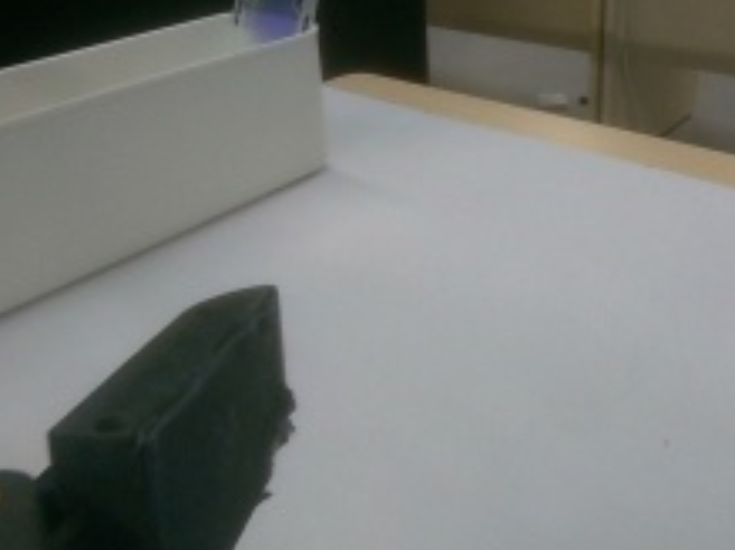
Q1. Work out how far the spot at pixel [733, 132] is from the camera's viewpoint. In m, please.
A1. It's roughly 2.23 m from the lens.

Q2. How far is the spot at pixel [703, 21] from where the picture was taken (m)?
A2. The camera is 1.67 m from the spot at pixel [703, 21].

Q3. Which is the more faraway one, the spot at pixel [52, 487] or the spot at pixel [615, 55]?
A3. The spot at pixel [615, 55] lies farther out.

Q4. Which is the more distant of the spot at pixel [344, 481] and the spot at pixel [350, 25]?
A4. I'd go with the spot at pixel [350, 25].

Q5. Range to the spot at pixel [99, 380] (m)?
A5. The camera is 0.34 m from the spot at pixel [99, 380].

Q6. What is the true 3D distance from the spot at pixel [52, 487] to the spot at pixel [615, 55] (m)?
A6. Straight line: 2.02 m.

